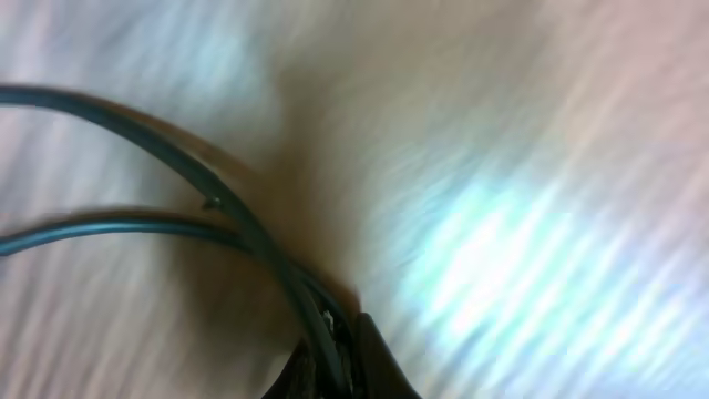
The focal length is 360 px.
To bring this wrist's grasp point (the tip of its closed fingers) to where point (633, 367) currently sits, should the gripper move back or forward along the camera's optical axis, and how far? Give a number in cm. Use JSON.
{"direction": "forward", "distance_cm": 1.9}

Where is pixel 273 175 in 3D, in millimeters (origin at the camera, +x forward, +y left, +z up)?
(84, 18, 5)

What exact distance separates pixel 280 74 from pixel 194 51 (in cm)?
1.8

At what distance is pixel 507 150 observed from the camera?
8.9 cm

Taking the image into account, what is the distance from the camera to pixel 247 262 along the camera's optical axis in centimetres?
8.9

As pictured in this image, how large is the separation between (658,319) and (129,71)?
15.8 cm

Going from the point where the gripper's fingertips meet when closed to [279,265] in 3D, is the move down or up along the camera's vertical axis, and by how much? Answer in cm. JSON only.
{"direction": "up", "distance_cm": 1.9}

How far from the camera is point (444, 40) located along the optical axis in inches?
3.14

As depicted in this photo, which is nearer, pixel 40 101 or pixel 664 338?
pixel 40 101

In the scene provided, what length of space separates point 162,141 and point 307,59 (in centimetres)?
3.6

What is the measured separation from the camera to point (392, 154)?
0.086 m

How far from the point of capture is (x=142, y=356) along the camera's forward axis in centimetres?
9.4

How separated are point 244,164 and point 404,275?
1.95 inches

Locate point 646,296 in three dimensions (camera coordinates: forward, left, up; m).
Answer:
(0.106, -0.088, -0.029)

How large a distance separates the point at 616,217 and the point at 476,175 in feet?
0.142

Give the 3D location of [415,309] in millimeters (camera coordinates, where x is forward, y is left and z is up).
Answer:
(99, -18, -31)

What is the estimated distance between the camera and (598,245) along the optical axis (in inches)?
3.90

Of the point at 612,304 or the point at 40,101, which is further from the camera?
the point at 612,304

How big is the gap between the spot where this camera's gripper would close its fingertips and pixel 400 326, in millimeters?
15

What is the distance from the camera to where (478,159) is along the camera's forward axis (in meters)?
0.088

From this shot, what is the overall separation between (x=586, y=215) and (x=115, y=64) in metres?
0.119

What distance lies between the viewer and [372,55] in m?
0.079

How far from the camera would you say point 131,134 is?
77 millimetres

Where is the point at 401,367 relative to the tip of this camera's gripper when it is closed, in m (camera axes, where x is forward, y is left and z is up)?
(0.009, -0.015, -0.014)

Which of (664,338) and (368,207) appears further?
(664,338)
